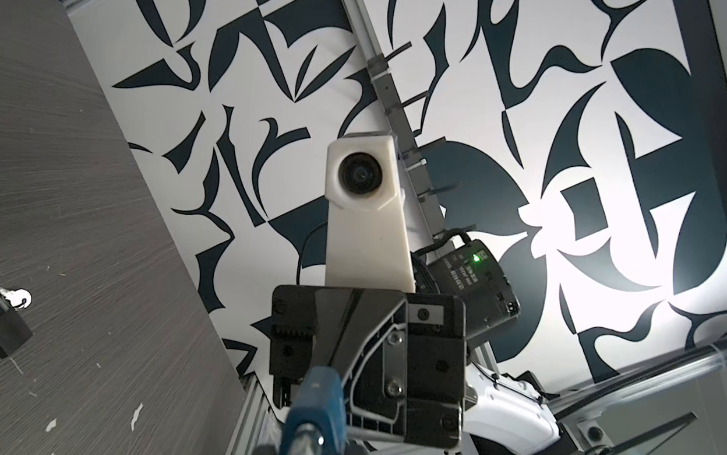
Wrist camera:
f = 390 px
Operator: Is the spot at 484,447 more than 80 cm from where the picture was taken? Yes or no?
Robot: No.
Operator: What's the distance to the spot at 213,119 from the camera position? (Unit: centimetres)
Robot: 69.7 cm.
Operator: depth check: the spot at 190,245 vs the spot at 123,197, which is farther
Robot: The spot at 190,245.
